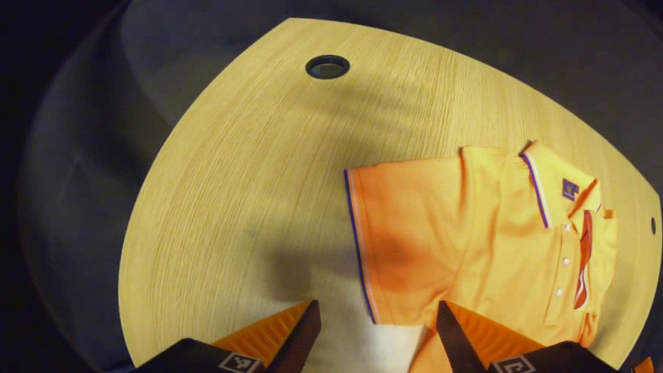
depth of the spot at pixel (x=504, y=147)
233 mm
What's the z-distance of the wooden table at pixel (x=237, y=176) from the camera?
228 mm
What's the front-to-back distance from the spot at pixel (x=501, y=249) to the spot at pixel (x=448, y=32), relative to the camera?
77 mm
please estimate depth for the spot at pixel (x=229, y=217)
214 mm
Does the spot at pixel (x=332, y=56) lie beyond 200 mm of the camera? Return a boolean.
true
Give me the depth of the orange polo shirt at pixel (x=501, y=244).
187 mm
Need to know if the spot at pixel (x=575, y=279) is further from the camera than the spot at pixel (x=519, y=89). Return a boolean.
false
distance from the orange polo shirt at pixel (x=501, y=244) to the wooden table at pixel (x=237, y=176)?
273 mm
